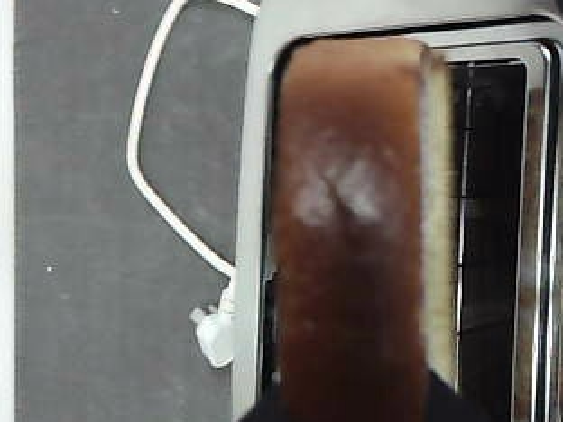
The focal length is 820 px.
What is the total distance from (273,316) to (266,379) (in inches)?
1.00

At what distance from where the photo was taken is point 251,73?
0.332 meters

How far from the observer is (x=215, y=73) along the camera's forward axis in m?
0.582

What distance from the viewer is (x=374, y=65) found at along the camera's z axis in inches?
3.78

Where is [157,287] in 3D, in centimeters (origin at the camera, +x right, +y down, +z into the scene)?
(-9.5, 6.0, 65.2)

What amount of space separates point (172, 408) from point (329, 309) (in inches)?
22.53

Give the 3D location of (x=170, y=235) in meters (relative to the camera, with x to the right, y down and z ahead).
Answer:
(-0.084, 0.019, 0.640)

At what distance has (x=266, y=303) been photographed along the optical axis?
32.9 cm

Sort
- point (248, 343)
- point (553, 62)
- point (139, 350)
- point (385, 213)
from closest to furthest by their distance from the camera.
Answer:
point (385, 213), point (553, 62), point (248, 343), point (139, 350)

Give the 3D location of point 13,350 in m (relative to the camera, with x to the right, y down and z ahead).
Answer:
(-0.233, 0.122, 0.749)

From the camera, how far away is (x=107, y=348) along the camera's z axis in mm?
692

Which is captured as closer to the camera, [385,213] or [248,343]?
[385,213]

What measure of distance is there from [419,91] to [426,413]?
0.040 metres

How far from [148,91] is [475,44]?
15.81 inches

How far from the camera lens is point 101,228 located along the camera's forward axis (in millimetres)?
694

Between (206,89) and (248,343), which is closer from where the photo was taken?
(248,343)

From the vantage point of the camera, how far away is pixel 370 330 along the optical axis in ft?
0.307

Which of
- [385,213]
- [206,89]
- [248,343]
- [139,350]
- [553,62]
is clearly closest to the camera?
[385,213]

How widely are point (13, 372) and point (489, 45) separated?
0.606m

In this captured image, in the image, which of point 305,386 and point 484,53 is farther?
point 484,53

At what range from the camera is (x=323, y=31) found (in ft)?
0.991

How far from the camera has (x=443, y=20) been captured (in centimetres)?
26.9

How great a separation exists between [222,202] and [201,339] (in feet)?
0.317
